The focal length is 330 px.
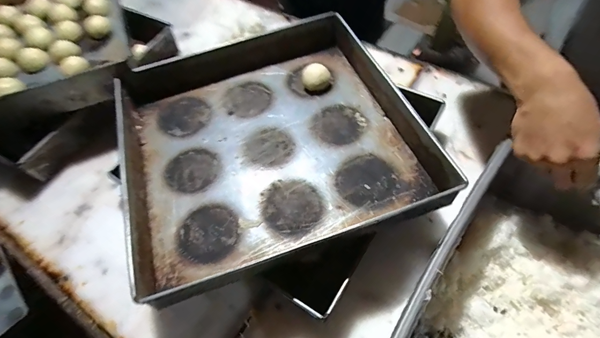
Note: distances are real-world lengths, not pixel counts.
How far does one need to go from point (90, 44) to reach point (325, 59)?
50.2cm

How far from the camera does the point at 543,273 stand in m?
0.411

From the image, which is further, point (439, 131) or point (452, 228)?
point (439, 131)

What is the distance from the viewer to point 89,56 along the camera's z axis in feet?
2.121

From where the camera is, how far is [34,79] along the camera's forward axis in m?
0.638

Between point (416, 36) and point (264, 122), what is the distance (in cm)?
233.6

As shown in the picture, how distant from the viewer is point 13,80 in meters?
0.625

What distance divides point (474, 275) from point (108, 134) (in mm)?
677

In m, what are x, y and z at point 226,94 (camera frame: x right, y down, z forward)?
(-0.134, -0.133, 0.585)

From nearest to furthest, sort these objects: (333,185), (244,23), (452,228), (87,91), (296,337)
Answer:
1. (452,228)
2. (296,337)
3. (333,185)
4. (87,91)
5. (244,23)

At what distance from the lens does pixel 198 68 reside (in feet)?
1.911

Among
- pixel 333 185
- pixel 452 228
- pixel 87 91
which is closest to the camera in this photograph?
pixel 452 228

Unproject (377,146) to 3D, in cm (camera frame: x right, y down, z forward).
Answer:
(11.8, -3.5, 51.3)

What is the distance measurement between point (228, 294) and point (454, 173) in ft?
1.127

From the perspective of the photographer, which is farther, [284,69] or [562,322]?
[284,69]

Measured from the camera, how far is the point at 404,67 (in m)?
0.694

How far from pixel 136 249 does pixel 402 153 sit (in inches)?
15.29

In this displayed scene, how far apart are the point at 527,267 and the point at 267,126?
41.3 cm

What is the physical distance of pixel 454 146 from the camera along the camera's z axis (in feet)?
1.902

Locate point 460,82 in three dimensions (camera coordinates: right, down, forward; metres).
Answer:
(0.315, -0.169, 0.667)

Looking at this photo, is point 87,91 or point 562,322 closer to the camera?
point 562,322

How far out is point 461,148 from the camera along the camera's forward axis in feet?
1.897

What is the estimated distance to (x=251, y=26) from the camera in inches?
28.62
